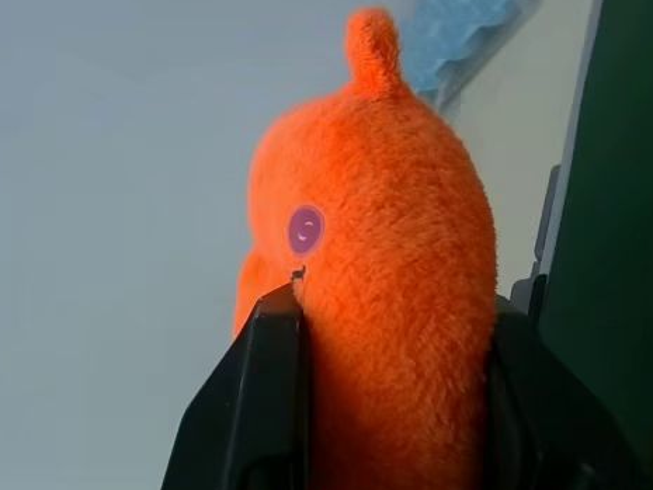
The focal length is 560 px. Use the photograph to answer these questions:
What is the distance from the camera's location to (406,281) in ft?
0.240

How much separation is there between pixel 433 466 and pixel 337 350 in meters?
0.019

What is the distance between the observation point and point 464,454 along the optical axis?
0.071m

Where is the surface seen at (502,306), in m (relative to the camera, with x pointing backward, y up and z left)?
(-0.083, -0.009, -0.026)

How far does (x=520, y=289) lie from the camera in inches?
7.95

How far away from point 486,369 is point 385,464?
1.8cm

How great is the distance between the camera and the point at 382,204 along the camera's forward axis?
0.077 metres

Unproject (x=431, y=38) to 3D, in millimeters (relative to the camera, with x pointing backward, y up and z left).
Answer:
(-539, 200, -102)

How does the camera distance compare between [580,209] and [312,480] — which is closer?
[312,480]

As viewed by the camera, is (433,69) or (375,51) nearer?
(375,51)

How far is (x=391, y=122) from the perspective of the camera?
0.086 meters

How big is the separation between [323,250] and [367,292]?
1.0cm

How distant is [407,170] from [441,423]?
35mm

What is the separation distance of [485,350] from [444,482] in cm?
1.8

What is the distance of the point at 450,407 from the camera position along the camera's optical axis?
0.070 metres

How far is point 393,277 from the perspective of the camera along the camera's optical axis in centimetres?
7.3

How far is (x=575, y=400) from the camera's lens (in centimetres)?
6.5

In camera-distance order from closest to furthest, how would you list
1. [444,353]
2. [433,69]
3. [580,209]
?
[444,353], [580,209], [433,69]

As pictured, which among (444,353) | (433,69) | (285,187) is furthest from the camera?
(433,69)

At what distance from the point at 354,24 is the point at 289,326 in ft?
0.175

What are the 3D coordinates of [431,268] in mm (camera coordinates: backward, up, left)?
(-74, -3, -14)

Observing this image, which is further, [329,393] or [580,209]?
[580,209]

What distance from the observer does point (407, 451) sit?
71 mm
